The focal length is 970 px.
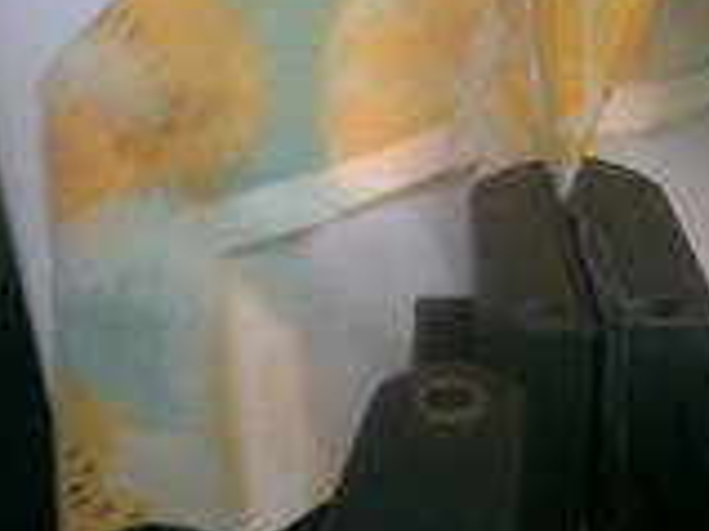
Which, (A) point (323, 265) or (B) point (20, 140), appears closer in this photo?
(A) point (323, 265)

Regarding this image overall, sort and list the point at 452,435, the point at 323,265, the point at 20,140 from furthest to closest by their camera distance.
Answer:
the point at 20,140, the point at 323,265, the point at 452,435

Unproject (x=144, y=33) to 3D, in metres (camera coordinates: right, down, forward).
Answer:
(-0.027, -0.031, 0.130)

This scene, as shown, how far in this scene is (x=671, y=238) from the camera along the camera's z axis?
87mm

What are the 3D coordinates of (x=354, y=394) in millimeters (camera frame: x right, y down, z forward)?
(0, 15, 115)

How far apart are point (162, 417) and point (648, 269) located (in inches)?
2.37

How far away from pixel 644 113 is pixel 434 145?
3.3cm

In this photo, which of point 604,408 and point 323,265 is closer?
point 604,408

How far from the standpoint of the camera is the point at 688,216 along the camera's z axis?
13.3cm

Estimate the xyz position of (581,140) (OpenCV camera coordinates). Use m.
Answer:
(0.023, -0.013, 0.096)

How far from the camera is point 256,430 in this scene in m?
0.114

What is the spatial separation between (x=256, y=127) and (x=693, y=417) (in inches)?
2.97

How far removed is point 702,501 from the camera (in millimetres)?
75

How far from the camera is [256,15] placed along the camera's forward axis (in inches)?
5.34

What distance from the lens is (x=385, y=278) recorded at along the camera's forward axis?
0.126 metres

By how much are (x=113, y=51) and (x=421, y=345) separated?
0.219 ft

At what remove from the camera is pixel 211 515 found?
0.359ft

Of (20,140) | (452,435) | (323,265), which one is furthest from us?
(20,140)

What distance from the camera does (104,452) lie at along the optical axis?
11.4 centimetres

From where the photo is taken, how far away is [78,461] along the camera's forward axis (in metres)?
0.114

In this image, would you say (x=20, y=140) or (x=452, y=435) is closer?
(x=452, y=435)

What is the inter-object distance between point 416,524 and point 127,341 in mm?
69

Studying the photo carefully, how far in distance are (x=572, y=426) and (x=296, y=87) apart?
70mm
